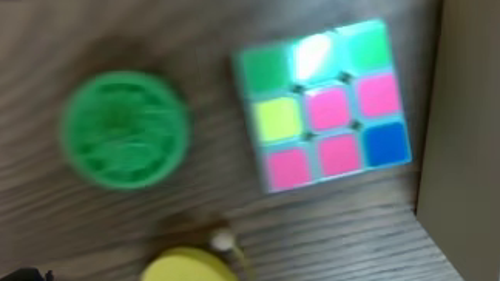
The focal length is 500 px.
- When the green round disc is dragged toward the photo's centre, which side of it leads, left or right?
- Right.
- If image x increased to the left instead, would the x of the colour puzzle cube at 318,85 minus the x of the green round disc be positive or negative?
- Negative.
